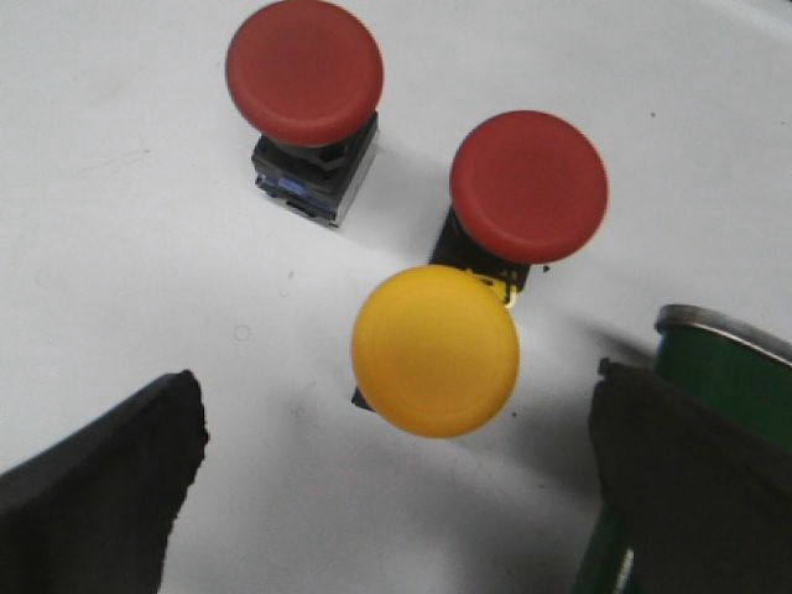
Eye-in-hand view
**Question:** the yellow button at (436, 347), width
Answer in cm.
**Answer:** 3.8

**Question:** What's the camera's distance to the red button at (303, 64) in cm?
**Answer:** 14.7

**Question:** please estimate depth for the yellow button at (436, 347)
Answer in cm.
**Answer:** 13.5

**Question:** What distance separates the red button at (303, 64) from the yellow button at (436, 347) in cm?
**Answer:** 7.5

